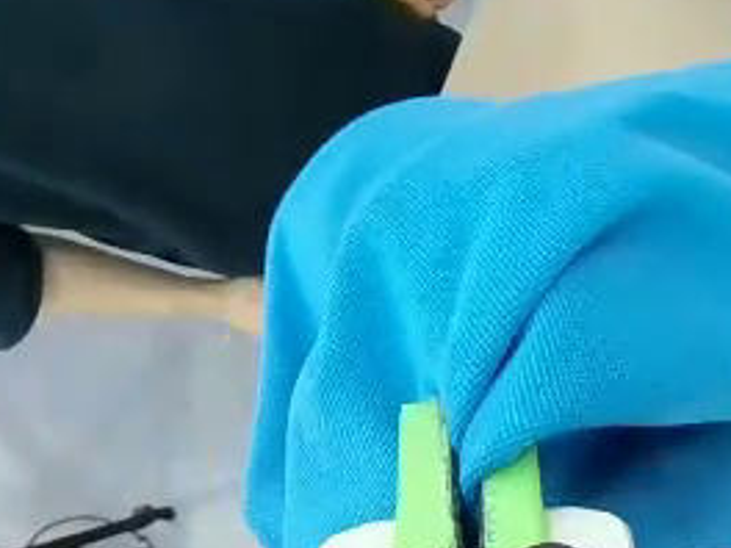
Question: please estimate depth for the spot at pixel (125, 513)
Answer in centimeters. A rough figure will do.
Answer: 214 centimeters

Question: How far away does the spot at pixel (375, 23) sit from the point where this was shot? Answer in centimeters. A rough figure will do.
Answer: 92 centimeters

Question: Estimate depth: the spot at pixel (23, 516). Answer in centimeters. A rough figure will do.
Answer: 232 centimeters

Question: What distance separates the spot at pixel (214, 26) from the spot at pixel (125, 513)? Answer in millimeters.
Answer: 1593 millimeters

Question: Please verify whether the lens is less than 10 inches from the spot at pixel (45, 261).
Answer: No

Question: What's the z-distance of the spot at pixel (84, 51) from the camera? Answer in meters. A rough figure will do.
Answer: 0.71 meters

